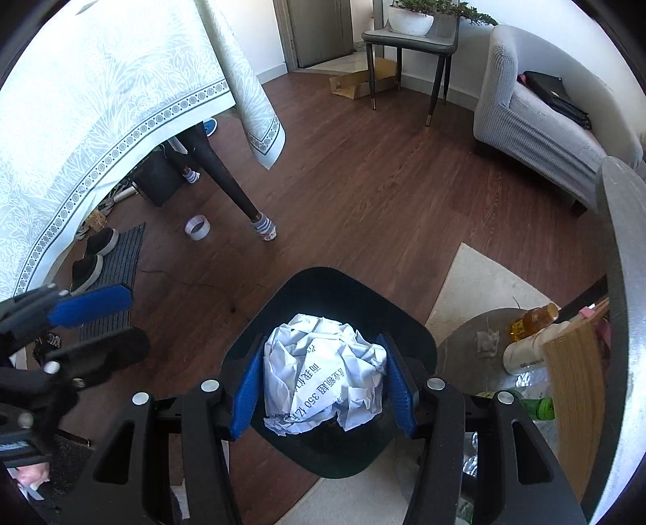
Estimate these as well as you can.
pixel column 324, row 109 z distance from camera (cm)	109.9
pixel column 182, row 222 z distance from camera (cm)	80.7
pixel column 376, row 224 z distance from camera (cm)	70.0
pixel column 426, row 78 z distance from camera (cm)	106.8
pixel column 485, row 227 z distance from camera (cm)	65.8
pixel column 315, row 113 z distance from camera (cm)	108.4
